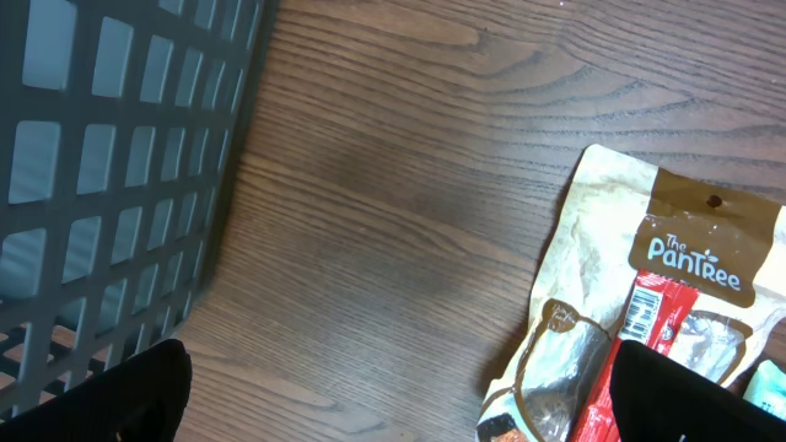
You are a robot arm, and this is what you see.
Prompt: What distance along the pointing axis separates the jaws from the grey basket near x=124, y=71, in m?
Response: The grey basket near x=124, y=71: 0.08 metres.

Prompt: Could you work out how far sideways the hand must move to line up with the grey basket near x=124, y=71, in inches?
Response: 4 inches to the left or so.

